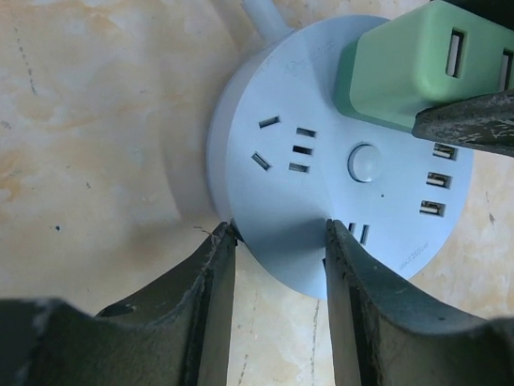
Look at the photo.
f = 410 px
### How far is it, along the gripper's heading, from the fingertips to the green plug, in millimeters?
7 mm

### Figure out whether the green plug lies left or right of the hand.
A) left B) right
B

